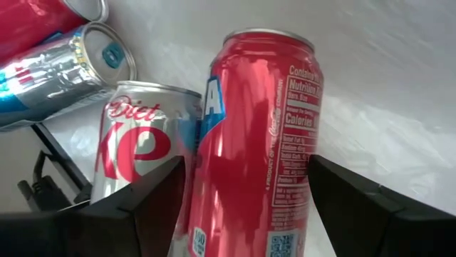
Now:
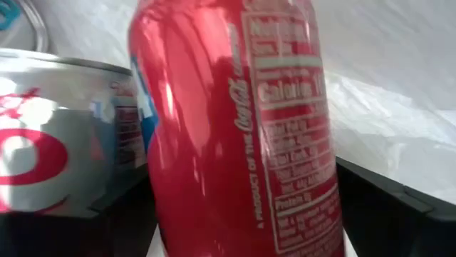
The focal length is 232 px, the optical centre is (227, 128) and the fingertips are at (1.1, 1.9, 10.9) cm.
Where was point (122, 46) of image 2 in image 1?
[188, 77]
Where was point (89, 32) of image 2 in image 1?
[164, 67]
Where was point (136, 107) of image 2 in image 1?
[205, 118]
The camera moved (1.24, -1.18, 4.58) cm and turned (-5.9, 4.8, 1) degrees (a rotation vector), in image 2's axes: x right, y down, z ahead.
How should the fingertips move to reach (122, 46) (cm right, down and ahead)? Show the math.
In image 1: (188, 77)
Lens distortion: small
With the camera's turn undone = (188, 77) rotated by (5.9, -4.8, -1) degrees = (165, 51)
Disparity in x = 165 − 122 = 43 px
Pixels from centre = 165 − 227 = -62 px
Depth = (focal length × move right − pixels from centre × move ahead) ÷ disparity = (232 × 1.24 − (-62) × 4.58) ÷ 43 = (287.68 − (-283.96)) ÷ 43 = 571.64 ÷ 43 = 13.3 cm
Right of the camera = (x − centre x) × depth ÷ focal length = (122 − 227) × 13.3 ÷ 232 = -6.0 cm
Down from the camera = (y − centre y) × depth ÷ focal length = (46 − 128) × 13.3 ÷ 232 = -4.7 cm
From the fingertips = (right, down, depth) − fingertips = (-6.0, -4.7, 13.3) − (1.1, 1.9, 10.9) = (-7.1, -6.6, 2.4) cm
Between the fingers? no
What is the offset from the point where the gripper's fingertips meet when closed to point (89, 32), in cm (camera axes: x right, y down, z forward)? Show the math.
In image 1: (164, 67)
Lens distortion: small
With the camera's turn undone = (164, 67) rotated by (5.9, -4.8, -1) degrees = (139, 40)
Disparity in x = 139 − 89 = 50 px
Pixels from centre = 139 − 227 = -88 px
Depth = (focal length × move right − pixels from centre × move ahead) ÷ disparity = (232 × 1.24 − (-88) × 4.58) ÷ 50 = (287.68 − (-403.04)) ÷ 50 = 690.72 ÷ 50 = 13.8 cm
Right of the camera ≈ -8.4 cm
Down from the camera ≈ -5.8 cm
From the fingertips = (right, down, depth) − fingertips = (-8.4, -5.8, 13.8) − (1.1, 1.9, 10.9) = (-9.5, -7.7, 2.9) cm
Between the fingers? no
